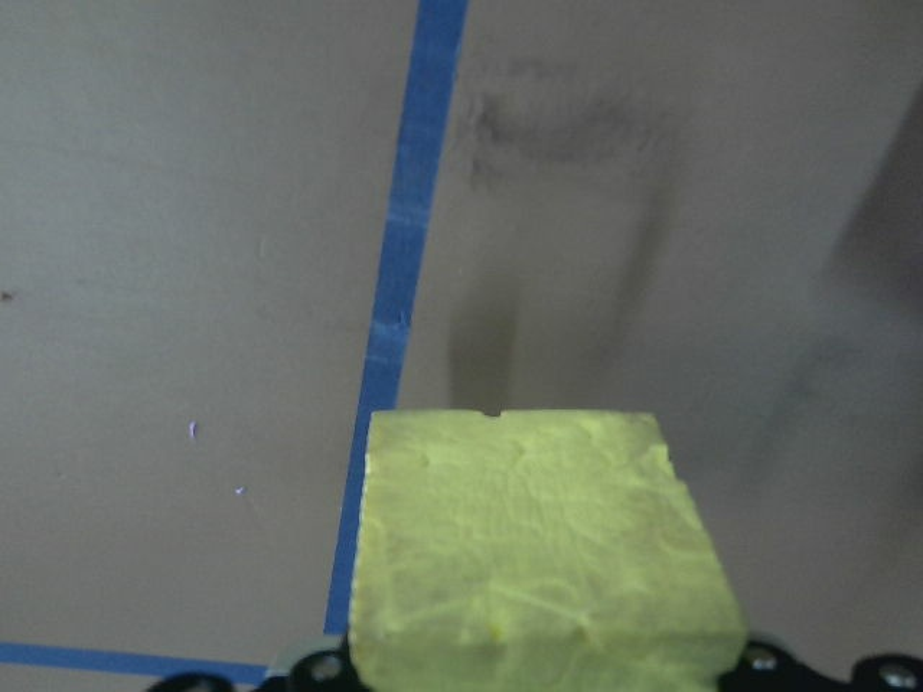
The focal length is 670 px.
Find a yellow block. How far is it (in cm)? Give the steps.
Position in the image: (537, 555)
Opposite edges: (358, 551), (713, 551)
Size in pixels = 713 - 358 = 355 px
Physical size ≈ 5.9 cm
Distance = focal length * physical size / size in pixels = 670 * 5.9 / 355 = 11.1 cm
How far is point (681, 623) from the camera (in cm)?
10.0
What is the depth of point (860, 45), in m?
0.146
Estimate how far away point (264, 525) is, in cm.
19.9
